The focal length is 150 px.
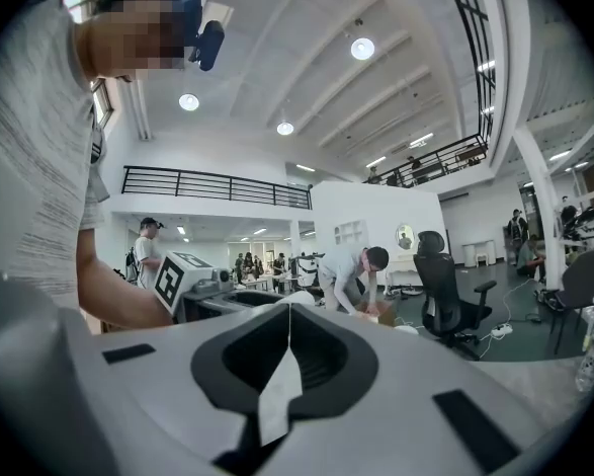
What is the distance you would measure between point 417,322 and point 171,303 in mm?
2619

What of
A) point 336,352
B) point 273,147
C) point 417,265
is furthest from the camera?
point 273,147

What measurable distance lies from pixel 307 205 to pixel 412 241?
376.6 centimetres

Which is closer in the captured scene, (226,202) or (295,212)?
(226,202)

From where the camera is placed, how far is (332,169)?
654.1cm

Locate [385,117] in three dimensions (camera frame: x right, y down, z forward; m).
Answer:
(3.446, -4.591, 4.485)

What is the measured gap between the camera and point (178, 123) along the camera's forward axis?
3355 mm

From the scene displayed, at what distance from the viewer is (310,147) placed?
5.97m

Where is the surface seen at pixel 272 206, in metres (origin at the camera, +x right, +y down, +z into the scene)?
(-0.789, -1.035, 4.865)

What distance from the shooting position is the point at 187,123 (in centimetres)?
353.1

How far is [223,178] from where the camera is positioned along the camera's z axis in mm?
4134

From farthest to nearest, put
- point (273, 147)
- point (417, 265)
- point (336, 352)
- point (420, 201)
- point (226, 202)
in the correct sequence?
point (273, 147) > point (226, 202) > point (420, 201) > point (417, 265) > point (336, 352)

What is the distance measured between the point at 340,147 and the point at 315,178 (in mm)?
1952

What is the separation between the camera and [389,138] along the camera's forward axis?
17.546 feet

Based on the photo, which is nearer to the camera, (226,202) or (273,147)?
(226,202)

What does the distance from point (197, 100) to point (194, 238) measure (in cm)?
491.2

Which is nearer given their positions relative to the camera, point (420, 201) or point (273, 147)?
point (420, 201)

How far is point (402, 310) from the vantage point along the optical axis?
7.213 ft

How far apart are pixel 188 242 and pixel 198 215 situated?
264.1 cm

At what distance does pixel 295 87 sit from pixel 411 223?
16.771ft

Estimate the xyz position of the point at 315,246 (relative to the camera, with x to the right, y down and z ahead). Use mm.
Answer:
(683, 325, 5713)

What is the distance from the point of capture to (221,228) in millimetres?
5041

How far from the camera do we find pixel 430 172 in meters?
3.62
